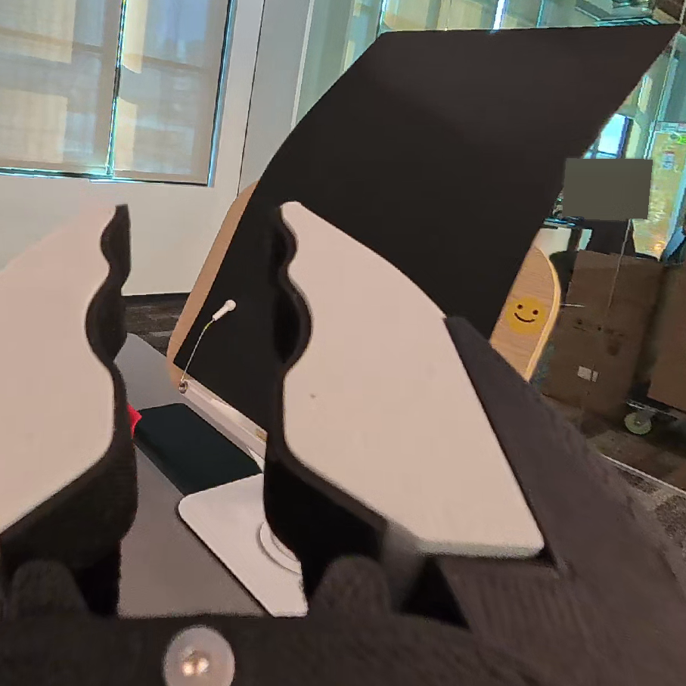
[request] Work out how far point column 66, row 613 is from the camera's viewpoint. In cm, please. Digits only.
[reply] 5.7
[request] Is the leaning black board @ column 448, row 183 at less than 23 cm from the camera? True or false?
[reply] False.
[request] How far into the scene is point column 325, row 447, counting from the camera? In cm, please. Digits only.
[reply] 7.8
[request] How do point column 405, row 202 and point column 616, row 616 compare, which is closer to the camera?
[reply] point column 616, row 616
